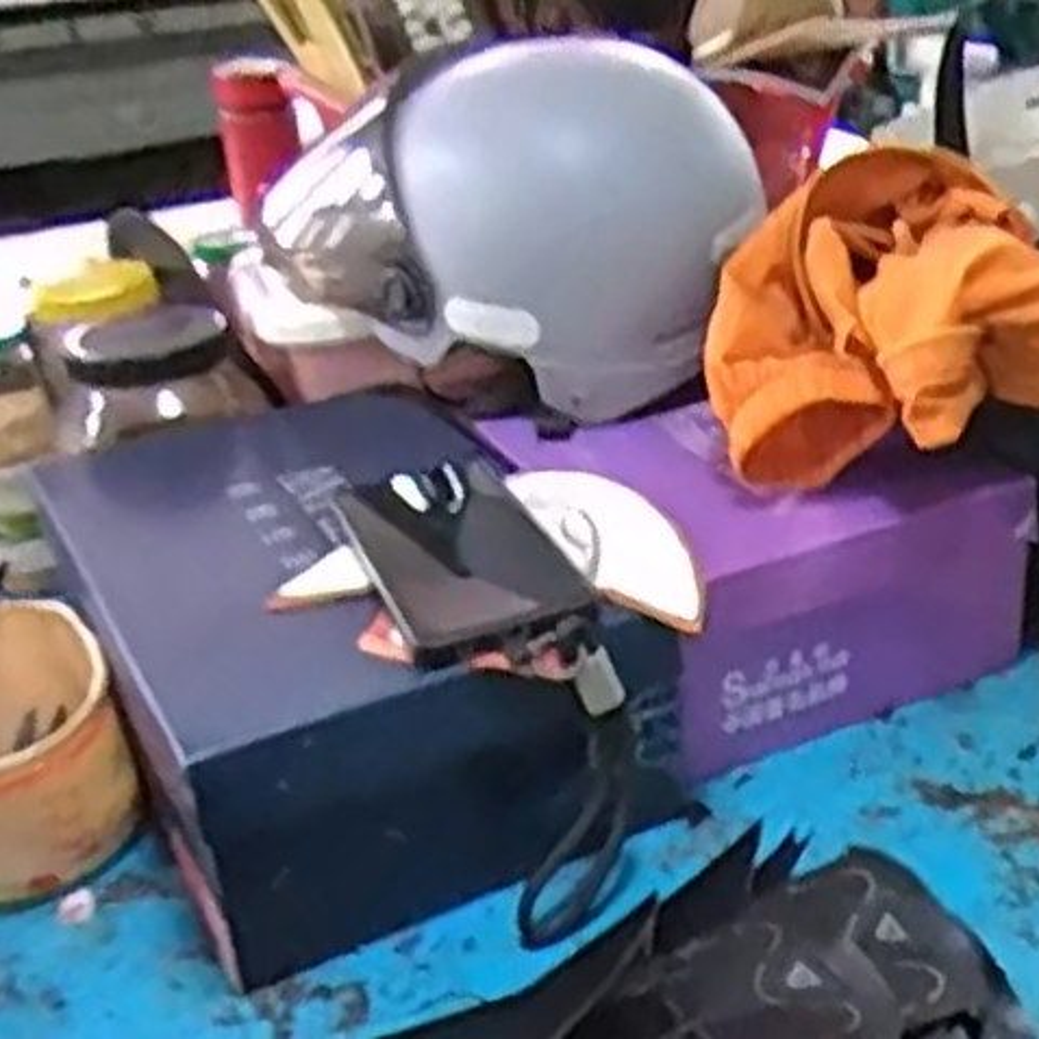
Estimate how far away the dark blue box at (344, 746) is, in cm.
72.2
